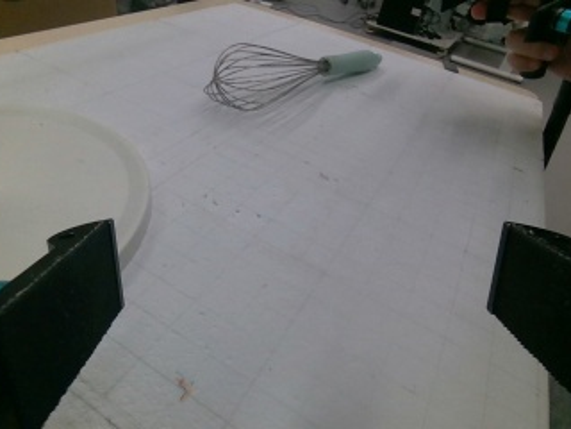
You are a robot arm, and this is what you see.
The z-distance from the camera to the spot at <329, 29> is 0.657 metres.
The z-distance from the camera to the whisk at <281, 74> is 0.457 metres.
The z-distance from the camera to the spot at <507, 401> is 0.183 metres.
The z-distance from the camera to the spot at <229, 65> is 0.449 metres.
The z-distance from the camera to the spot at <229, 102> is 0.375 metres.
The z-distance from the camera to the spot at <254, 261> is 0.219 metres.
